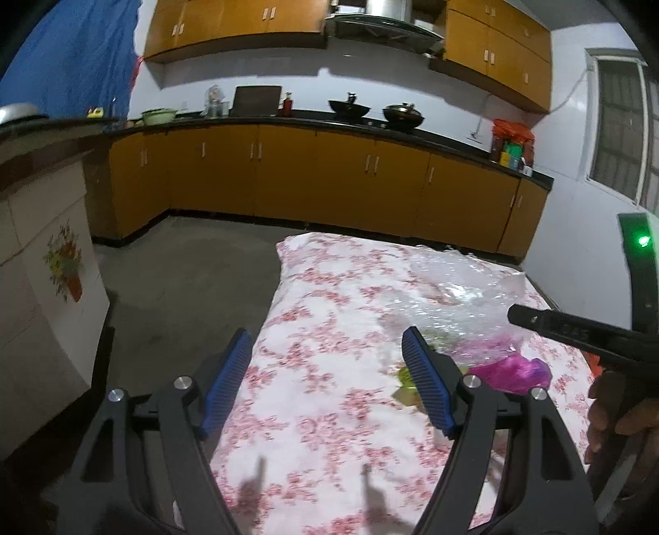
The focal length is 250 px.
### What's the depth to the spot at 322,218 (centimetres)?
The estimated depth of the spot at 322,218 from the camera is 171.0 centimetres.

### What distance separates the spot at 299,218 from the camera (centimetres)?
Looking through the camera, the spot at 299,218 is about 171.7 centimetres away.

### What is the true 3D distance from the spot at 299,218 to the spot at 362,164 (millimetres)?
Between the spot at 299,218 and the spot at 362,164, the distance is 564 millimetres.

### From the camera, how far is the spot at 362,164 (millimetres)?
From the lens, the spot at 362,164 is about 1509 millimetres away.

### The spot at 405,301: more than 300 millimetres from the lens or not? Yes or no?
Yes

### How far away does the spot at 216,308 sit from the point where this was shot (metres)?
In camera coordinates, the spot at 216,308 has a depth of 1.016 metres.

